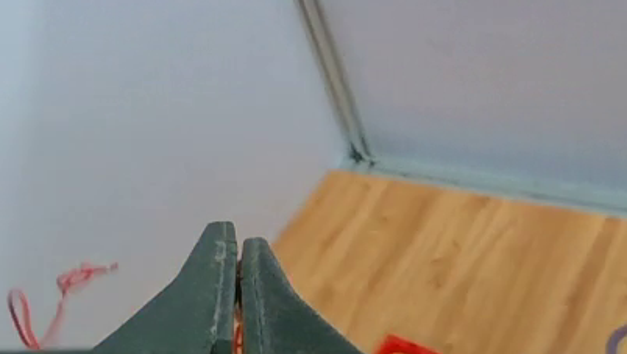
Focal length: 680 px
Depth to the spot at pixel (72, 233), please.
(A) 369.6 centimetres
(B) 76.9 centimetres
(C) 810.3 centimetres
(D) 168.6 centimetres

B

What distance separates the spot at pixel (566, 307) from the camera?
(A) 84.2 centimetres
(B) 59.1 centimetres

A

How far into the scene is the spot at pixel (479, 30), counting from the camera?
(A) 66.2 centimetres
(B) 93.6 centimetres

B

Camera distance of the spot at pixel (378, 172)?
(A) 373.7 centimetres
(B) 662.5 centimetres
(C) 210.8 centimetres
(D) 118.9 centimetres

D

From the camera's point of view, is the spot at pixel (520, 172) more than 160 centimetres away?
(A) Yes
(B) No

B

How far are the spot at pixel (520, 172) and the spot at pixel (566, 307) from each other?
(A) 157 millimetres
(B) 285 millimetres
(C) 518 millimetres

B

